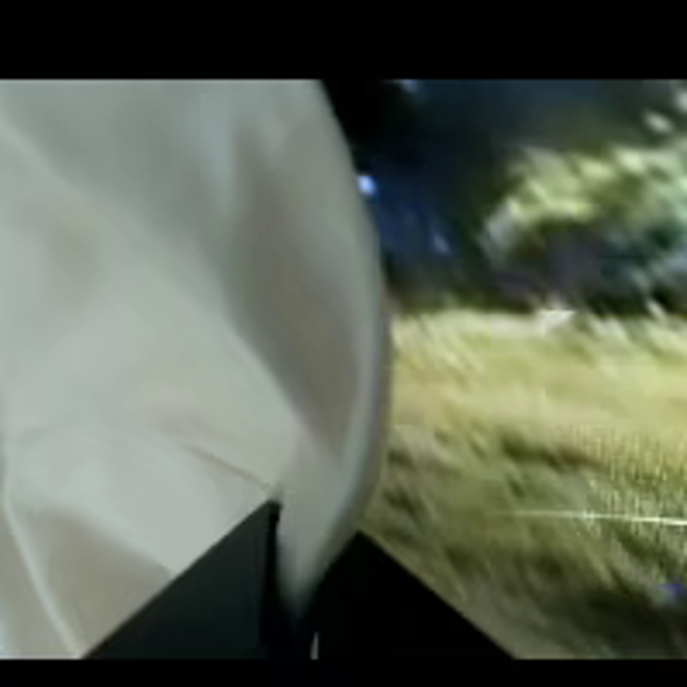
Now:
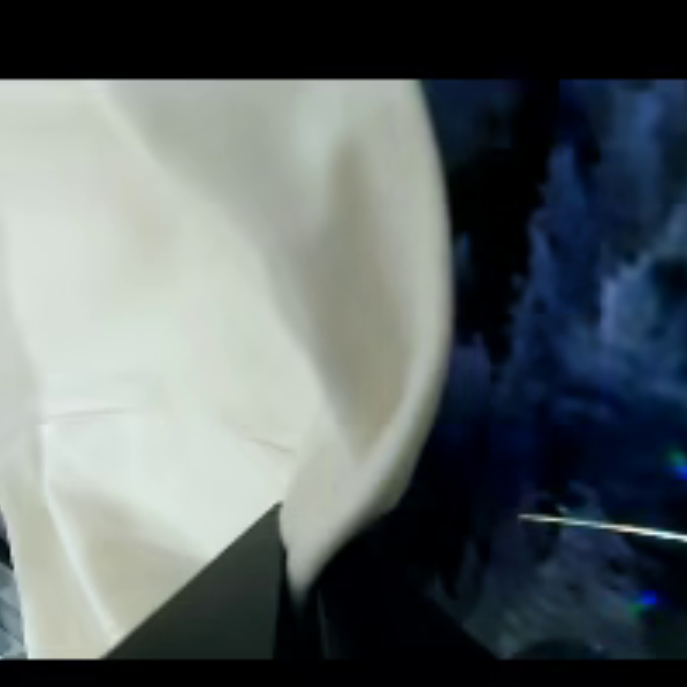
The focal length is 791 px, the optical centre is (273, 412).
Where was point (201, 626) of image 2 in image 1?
on the gripper
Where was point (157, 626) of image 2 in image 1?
on the gripper
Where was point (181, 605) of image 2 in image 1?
on the gripper
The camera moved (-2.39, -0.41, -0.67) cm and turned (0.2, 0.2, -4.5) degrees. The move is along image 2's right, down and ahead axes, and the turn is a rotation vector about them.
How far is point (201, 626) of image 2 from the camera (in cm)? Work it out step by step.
Match in image 1: it moves with the camera, so can't triangulate
Depth ≈ 11.1 cm
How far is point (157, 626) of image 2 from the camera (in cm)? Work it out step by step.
Match in image 1: it moves with the camera, so can't triangulate
Depth ≈ 11.0 cm
